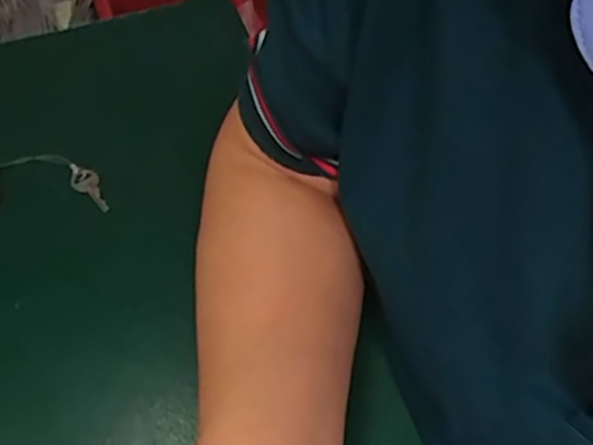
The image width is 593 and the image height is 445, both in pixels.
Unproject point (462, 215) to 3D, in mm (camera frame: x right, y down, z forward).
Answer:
(59, -3, 237)

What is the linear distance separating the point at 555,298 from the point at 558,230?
2.3 cm

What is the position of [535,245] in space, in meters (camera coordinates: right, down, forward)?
(0.077, 0.007, 0.216)

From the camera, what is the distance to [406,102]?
252 mm

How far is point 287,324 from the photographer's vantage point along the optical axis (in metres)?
0.30

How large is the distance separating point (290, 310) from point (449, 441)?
0.09m

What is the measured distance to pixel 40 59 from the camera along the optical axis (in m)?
0.50

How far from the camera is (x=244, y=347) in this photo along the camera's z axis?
0.954ft

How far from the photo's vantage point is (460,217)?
238mm

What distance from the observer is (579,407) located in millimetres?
224

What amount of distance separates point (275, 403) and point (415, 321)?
2.60 inches

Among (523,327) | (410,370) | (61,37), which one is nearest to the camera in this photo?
(523,327)

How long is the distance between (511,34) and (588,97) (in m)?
0.03

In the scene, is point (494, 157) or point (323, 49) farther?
point (323, 49)

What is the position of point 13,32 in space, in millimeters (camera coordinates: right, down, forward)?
(-593, -399, 1424)

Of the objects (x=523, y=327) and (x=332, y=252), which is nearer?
(x=523, y=327)

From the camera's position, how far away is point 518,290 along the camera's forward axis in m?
0.23

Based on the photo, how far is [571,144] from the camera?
7.75 inches

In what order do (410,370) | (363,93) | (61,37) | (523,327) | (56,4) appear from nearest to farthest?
1. (523,327)
2. (363,93)
3. (410,370)
4. (61,37)
5. (56,4)

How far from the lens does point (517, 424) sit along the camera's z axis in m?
0.25

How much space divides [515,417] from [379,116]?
123 mm

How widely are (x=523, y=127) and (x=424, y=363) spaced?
0.12m

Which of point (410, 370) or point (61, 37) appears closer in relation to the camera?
point (410, 370)
